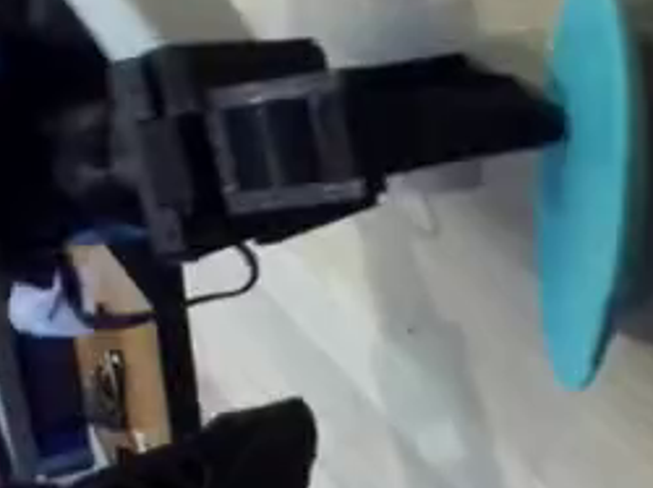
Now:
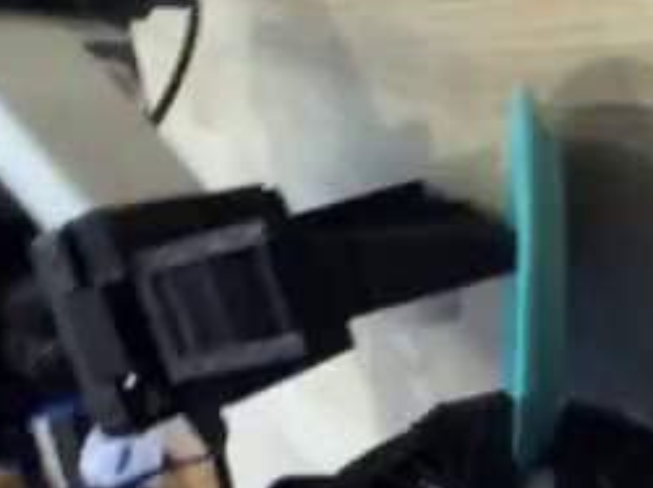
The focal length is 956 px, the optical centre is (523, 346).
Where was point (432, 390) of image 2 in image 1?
[434, 254]
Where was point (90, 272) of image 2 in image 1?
[164, 103]
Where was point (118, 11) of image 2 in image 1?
out of view
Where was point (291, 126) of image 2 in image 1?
out of view
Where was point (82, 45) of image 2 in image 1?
out of view
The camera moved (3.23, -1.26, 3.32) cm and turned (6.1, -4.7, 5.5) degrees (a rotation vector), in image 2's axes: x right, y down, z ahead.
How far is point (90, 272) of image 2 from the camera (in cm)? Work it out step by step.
In image 1: (164, 103)
Lens distortion: small
With the camera's turn undone = (164, 103) rotated by (-6.1, 4.7, -5.5) degrees = (241, 244)
Parallax in x = 241 - 90 = 151 px
Pixels from centre = 241 - 523 = -282 px
Depth = (focal length · move right - pixels from centre · move ahead) / parallax = (956 · 3.23 - (-282) · 3.32) / 151 = (3087.88 - (-936.24)) / 151 = 4024.12 / 151 = 26.6 cm
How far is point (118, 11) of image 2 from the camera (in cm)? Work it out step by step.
In image 1: out of view, so can't triangulate
Depth ≈ 36.2 cm
